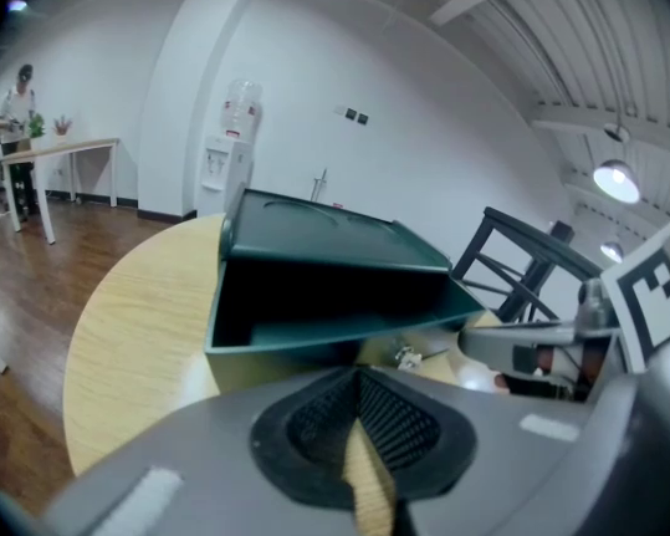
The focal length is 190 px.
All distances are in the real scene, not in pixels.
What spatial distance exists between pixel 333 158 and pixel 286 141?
0.435 m

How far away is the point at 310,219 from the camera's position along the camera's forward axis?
0.594 ft

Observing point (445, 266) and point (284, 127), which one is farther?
point (284, 127)

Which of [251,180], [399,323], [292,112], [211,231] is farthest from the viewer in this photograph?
[251,180]

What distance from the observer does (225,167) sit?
120.2 cm

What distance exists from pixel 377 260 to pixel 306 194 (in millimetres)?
1722

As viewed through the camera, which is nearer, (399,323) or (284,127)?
(399,323)

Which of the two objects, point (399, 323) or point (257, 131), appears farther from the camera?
point (257, 131)

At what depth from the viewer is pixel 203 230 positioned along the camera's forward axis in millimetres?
231

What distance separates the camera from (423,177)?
1729 millimetres

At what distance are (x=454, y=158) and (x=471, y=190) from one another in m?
0.491

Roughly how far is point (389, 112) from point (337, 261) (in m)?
1.936

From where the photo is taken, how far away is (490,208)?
0.667 meters

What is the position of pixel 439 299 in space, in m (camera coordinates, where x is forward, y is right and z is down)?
(0.210, 0.130, 0.038)

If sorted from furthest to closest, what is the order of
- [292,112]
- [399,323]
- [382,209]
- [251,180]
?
1. [382,209]
2. [251,180]
3. [292,112]
4. [399,323]

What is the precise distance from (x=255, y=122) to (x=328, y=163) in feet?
2.349

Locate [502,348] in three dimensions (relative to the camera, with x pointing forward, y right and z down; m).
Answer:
(0.096, 0.118, 0.056)

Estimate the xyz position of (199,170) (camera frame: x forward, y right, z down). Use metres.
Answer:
(1.420, -1.224, -0.877)

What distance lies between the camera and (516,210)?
81.02 inches

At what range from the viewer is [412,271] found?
170 mm

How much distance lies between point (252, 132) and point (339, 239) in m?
1.750

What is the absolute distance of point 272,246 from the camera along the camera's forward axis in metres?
0.116

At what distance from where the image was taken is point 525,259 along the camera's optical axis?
261.1cm
